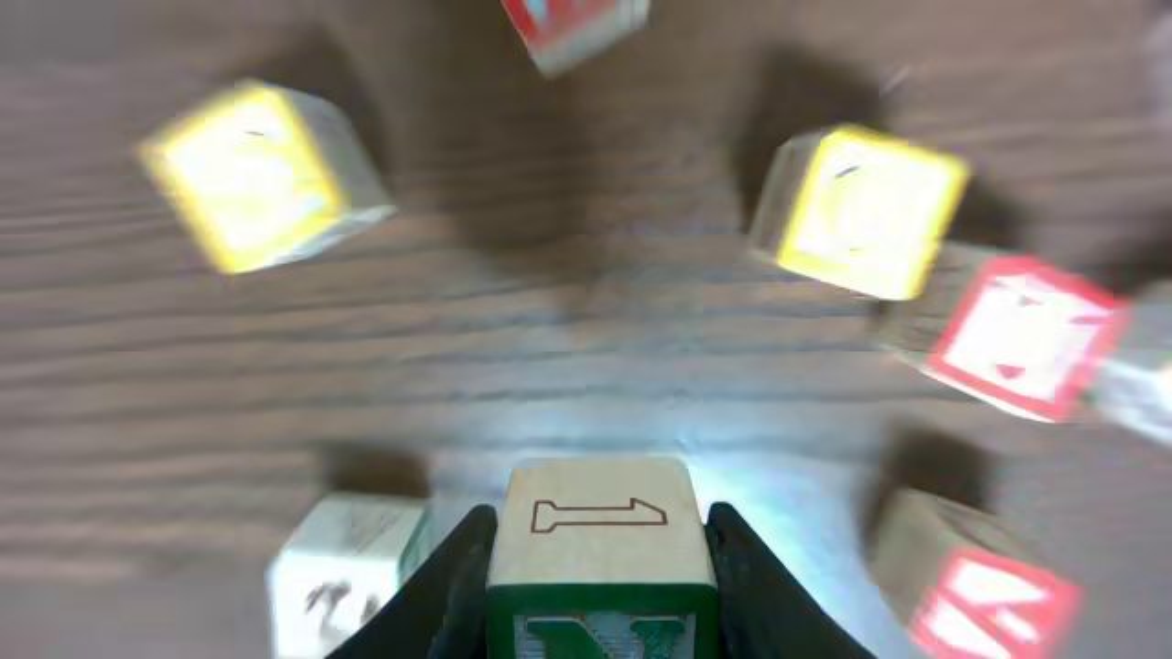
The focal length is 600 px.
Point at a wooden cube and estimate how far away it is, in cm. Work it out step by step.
Pixel: (599, 573)
Edges: (493, 558), (709, 558)
Size in pixels = 709 - 493 = 216 px
Physical size ≈ 2.8 cm
Depth = focal length * physical size / size in pixels = 600 * 2.8 / 216 = 7.8 cm
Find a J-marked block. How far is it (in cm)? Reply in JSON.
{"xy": [259, 163], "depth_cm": 12.2}
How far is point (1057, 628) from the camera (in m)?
0.182
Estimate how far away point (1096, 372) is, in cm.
15.9
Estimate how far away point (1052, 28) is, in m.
0.142
